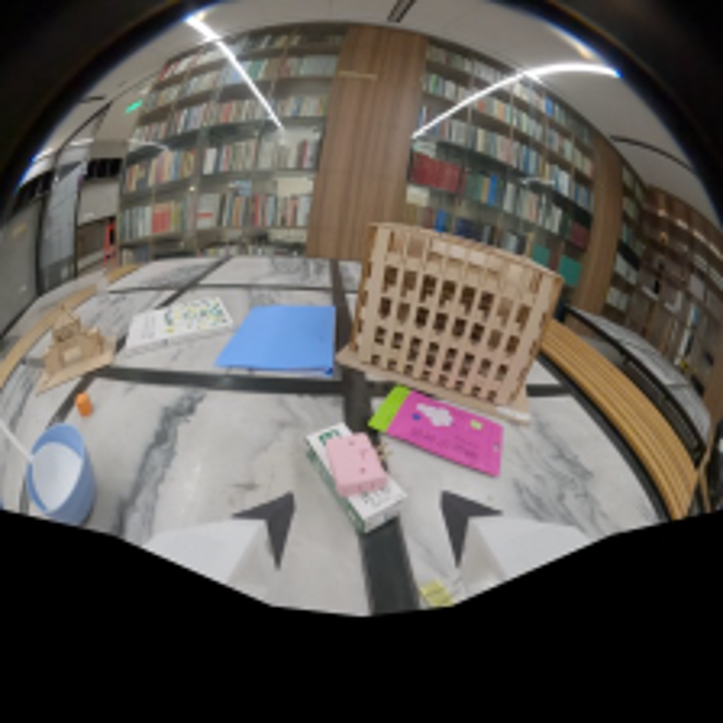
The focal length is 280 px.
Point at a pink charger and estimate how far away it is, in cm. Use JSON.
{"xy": [356, 466], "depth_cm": 26.4}
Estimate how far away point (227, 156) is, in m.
1.542
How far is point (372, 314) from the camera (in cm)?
48.6
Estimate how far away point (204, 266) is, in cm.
115.5
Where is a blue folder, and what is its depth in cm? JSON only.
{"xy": [272, 337], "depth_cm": 59.0}
